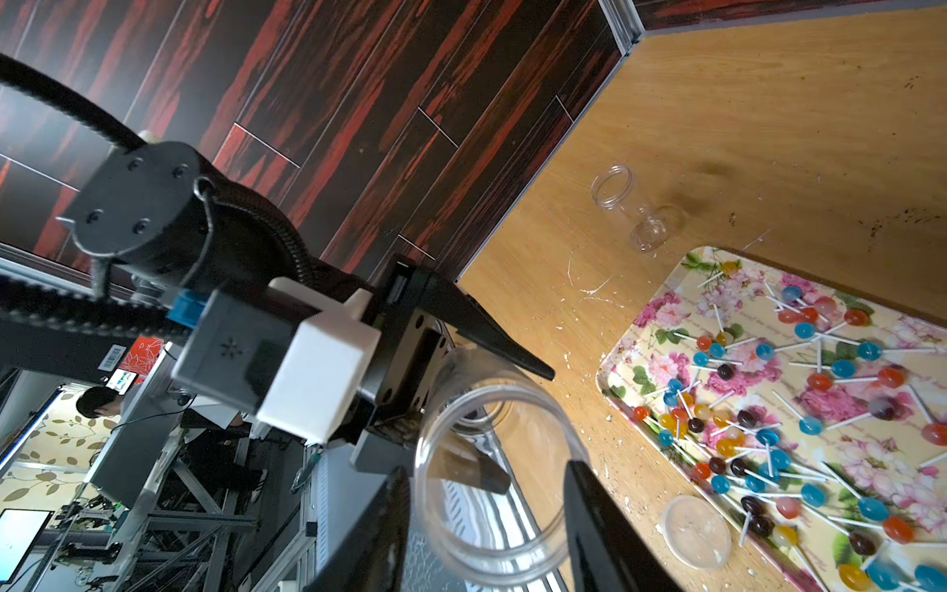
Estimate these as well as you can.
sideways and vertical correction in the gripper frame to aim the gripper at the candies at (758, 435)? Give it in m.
0.252 right and 0.156 down
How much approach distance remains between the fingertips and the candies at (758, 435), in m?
0.155
